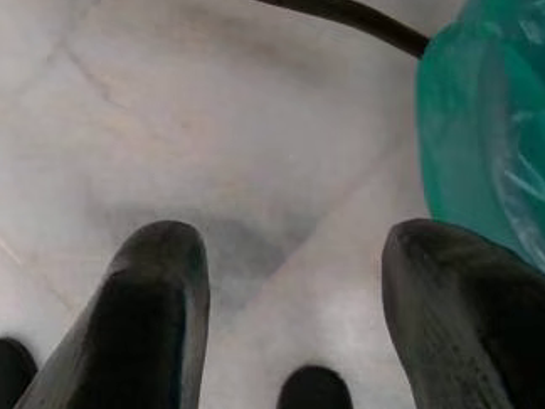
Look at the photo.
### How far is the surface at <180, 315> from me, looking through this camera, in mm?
69

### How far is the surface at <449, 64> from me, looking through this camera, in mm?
430

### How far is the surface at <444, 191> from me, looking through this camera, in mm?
432

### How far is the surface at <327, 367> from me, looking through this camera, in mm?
634

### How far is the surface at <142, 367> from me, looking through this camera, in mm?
61

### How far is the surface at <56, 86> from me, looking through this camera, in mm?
681

